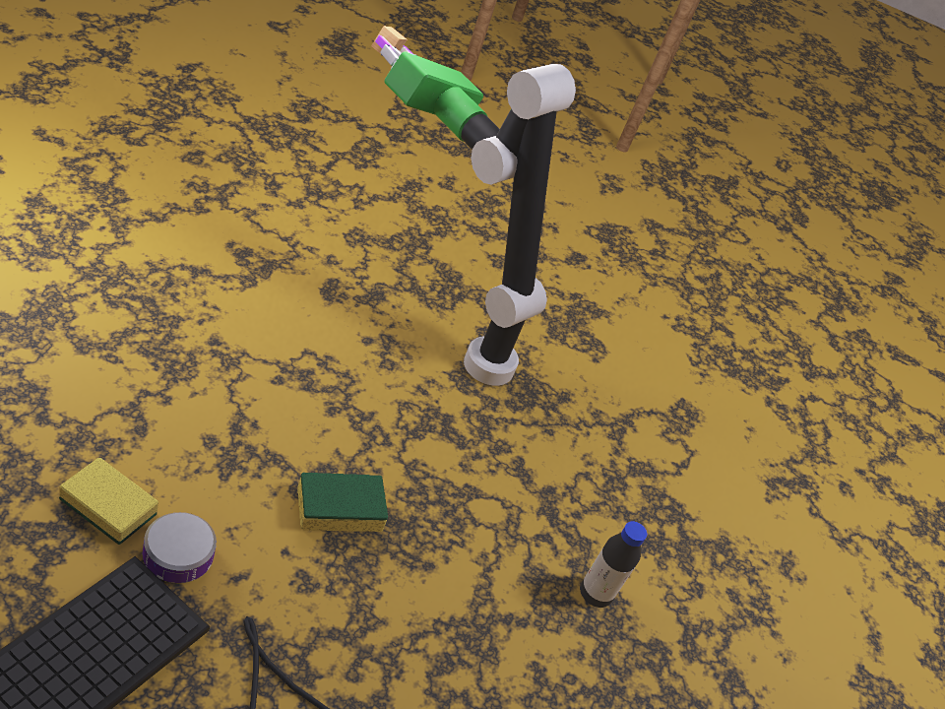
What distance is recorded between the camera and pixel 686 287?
2.03 metres

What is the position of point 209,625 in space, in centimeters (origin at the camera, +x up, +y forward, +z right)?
(-31.6, 124.6, -30.7)

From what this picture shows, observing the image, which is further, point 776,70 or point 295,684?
point 776,70

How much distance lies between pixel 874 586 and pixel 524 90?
0.91 m

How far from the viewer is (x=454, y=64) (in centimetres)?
239.3

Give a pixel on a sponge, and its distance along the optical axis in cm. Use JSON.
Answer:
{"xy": [108, 500], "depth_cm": 131.0}

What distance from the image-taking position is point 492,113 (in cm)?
228.7

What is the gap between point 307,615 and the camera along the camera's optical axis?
130.6cm

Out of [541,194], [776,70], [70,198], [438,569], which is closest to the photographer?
[438,569]

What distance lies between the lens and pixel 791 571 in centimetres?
158.7

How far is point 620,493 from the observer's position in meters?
1.60

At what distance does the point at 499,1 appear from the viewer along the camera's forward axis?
2691 millimetres

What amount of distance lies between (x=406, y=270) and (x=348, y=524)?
568 millimetres

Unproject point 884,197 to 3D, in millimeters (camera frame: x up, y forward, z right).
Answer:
(371, 2526, 975)

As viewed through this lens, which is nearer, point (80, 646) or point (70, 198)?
point (80, 646)

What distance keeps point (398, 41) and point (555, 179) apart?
0.63 m

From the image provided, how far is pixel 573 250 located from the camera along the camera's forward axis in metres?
2.01

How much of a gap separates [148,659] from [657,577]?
0.70 metres
